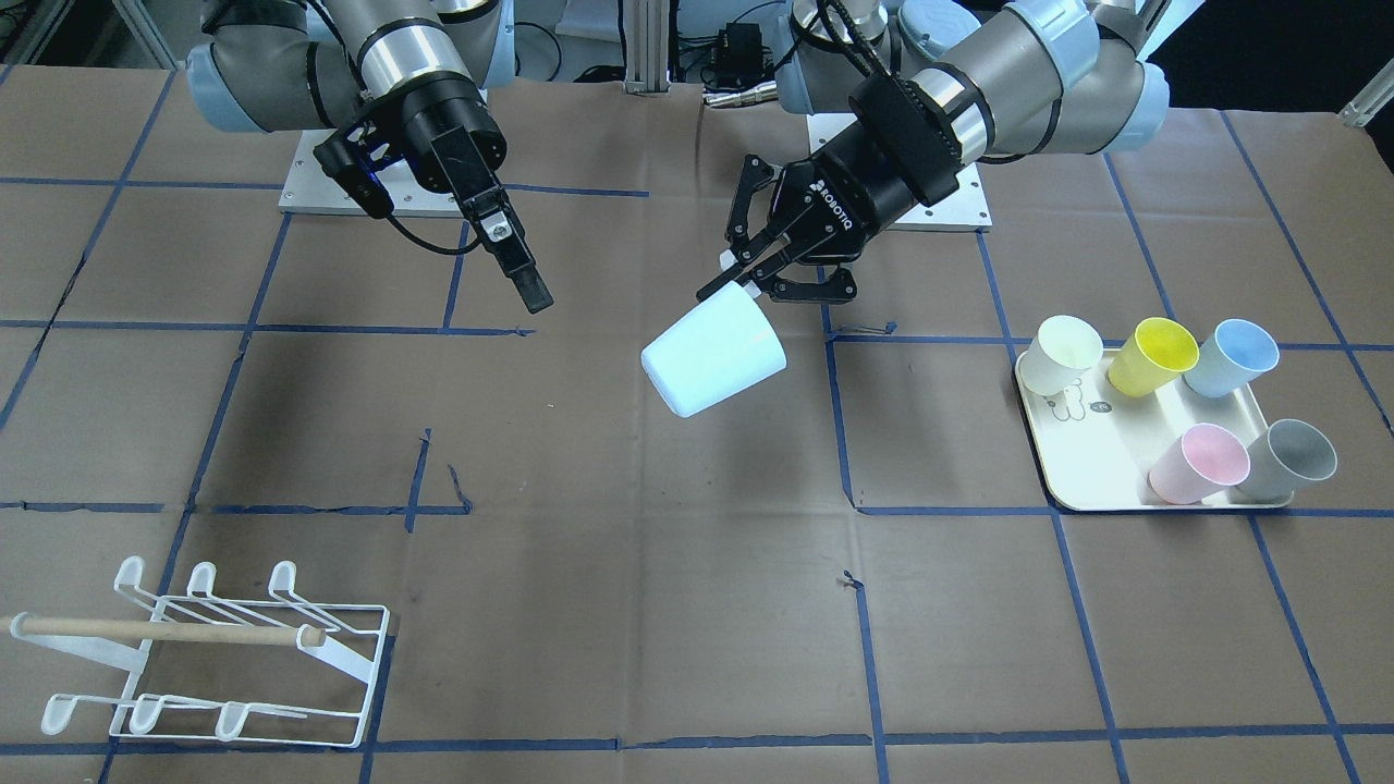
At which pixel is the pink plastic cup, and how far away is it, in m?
(1207, 460), 0.873 m
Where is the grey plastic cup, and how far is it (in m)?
(1288, 452), 0.878 m
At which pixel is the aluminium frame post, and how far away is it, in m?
(647, 23), 1.092 m
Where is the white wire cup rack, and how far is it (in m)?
(278, 669), 0.749 m
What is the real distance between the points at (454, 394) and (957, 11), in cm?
78.4
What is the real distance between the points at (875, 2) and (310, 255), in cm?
77.8
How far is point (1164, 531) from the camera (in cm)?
87.0
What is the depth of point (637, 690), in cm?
75.7
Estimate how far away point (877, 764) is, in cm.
73.6
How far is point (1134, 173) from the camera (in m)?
1.160
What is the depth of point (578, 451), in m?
0.884
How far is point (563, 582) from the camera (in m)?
0.806
